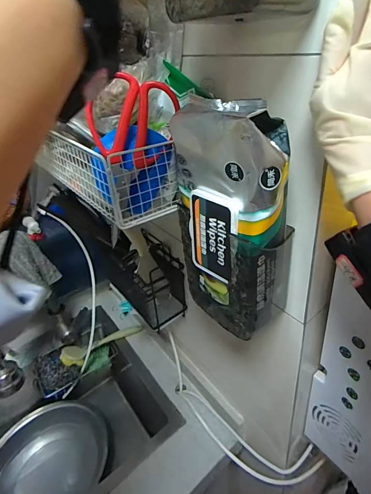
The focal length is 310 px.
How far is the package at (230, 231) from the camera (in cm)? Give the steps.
Edges: (234, 100), (242, 340)
True size: about 25.8 cm
Size in pixels = sqrt((242 - 234)^2 + (340 - 100)^2) = 240 px
Distance from the camera = focal length * true size / size in pixels = 310 * 25.8 / 240 = 33.3 cm
